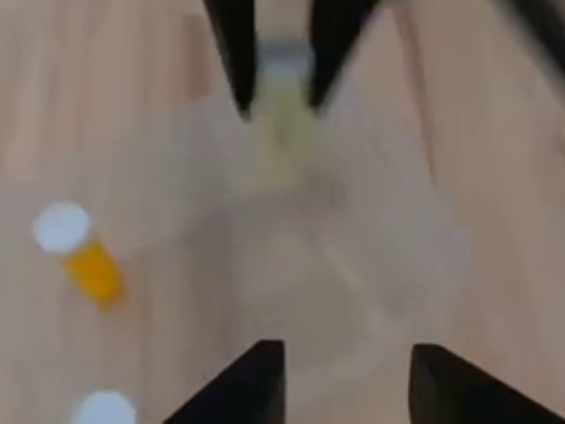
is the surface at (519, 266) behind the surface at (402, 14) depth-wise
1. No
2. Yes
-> 1.
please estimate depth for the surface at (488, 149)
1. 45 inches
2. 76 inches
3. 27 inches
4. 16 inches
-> 4.
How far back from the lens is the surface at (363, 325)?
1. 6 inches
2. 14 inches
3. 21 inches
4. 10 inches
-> 2.
